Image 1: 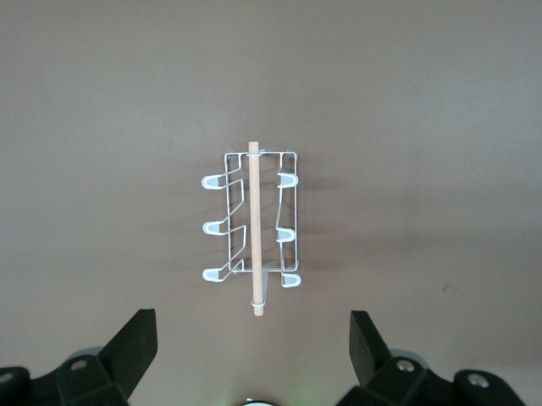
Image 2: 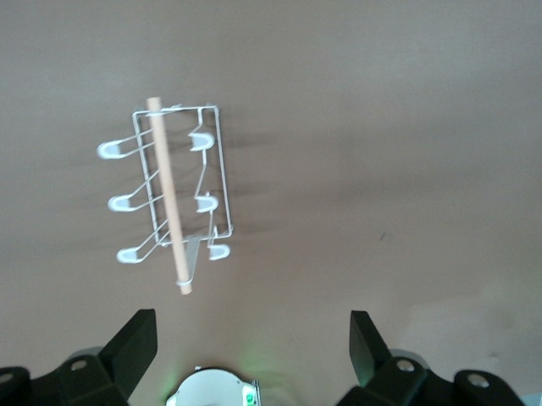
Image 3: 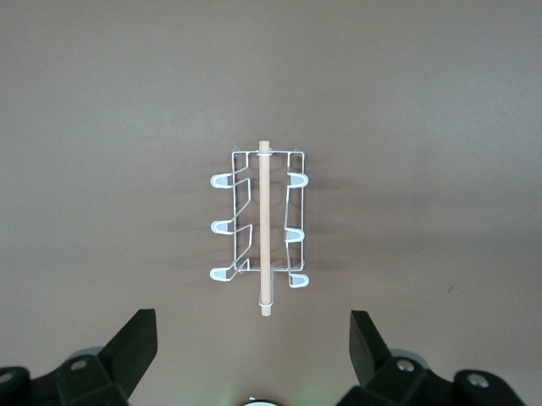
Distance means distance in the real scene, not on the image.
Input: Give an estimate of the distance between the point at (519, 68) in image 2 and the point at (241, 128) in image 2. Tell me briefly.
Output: roughly 514mm
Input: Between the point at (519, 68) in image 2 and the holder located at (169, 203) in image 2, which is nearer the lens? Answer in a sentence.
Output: The holder located at (169, 203) in image 2 is nearer.
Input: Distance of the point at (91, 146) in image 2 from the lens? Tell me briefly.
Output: Somewhere near 532mm.
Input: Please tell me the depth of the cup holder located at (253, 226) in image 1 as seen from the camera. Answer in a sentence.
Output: That's 456mm.
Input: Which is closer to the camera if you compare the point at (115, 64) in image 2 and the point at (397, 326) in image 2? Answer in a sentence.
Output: I'd say the point at (115, 64) in image 2.
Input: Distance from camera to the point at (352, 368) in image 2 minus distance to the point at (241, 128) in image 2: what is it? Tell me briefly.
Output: 186mm behind.
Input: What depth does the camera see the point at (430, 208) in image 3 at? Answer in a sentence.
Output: It's about 622mm away.
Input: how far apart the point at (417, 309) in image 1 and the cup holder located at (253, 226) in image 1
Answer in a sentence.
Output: It comes to 415mm.
